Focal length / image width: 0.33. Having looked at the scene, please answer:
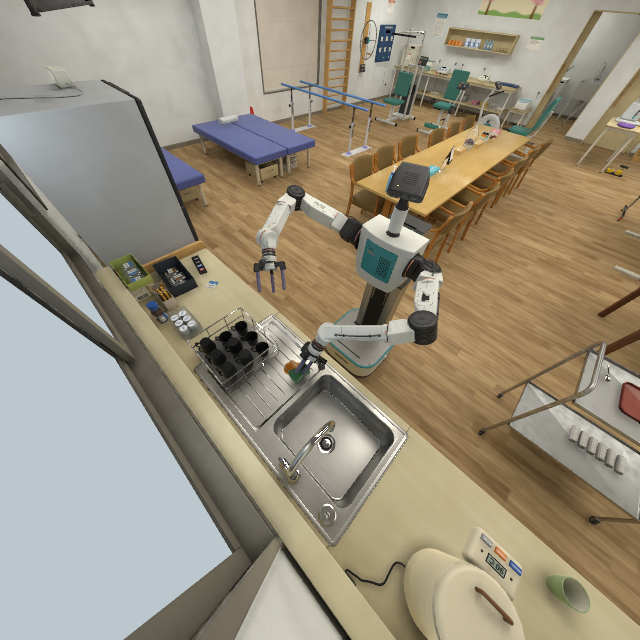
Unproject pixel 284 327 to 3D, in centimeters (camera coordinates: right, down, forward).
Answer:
(-20.2, 4.3, 136.2)

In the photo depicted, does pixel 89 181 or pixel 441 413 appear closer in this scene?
pixel 89 181

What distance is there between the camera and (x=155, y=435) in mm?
740

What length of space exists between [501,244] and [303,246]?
9.084 ft

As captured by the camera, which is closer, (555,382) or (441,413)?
(441,413)

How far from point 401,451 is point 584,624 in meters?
0.683

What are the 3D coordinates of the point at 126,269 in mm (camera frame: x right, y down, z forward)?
(-1112, -290, 1375)

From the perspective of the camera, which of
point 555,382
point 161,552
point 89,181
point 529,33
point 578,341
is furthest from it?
point 529,33

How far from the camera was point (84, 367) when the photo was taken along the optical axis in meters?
0.637

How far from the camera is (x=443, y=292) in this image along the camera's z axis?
8.971 feet

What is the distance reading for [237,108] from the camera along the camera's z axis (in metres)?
4.844

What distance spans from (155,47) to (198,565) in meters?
6.311

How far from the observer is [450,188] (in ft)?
9.027

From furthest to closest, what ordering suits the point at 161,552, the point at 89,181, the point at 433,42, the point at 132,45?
the point at 433,42
the point at 132,45
the point at 89,181
the point at 161,552

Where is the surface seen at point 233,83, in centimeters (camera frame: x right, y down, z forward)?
(-164.7, -450.2, 455.5)

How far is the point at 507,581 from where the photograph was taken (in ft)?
2.086

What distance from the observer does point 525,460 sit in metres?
1.751

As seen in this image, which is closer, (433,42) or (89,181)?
(89,181)

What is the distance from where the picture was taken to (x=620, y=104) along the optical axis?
18.252 feet

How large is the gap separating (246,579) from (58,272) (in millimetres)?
1229

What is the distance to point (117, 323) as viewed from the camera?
1103mm

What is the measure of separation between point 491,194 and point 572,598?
308.8 cm

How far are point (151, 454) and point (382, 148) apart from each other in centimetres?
387.3
